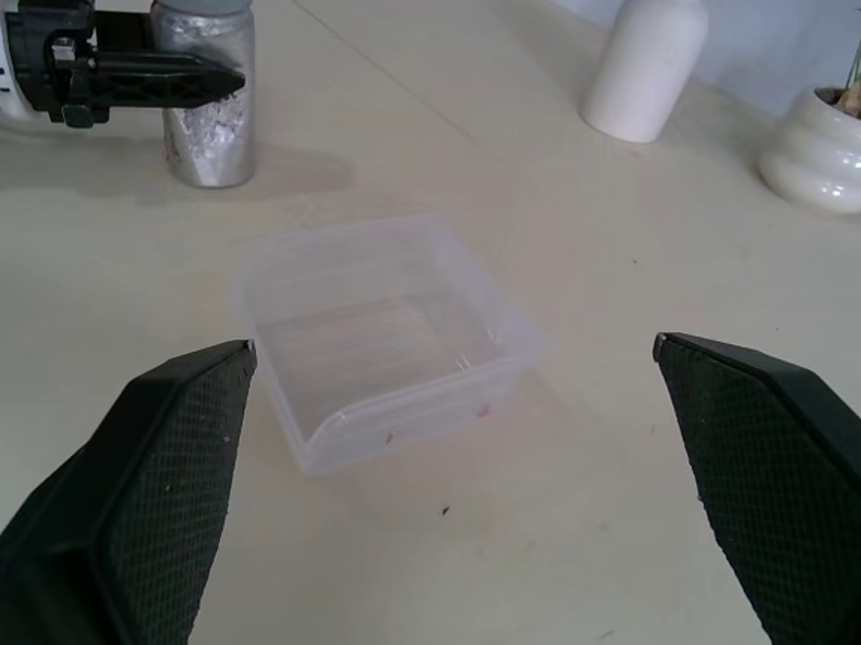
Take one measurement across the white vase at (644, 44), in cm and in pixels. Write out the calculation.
True size ≈ 7.2 cm
Endpoints: (613, 32), (694, 64)
Size in pixels = √((694 − 613)² + (64 − 32)²) = 87 px
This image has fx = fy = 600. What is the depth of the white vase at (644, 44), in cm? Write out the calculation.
Depth = focal length × true size ÷ size in pixels = 600 × 7.2 ÷ 87 = 49.7 cm
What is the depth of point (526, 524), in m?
0.232
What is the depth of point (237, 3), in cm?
30.9
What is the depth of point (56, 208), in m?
0.316
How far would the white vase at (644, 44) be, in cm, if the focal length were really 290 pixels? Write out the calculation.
Depth = focal length × true size ÷ size in pixels = 290 × 7.2 ÷ 87 = 24.0 cm
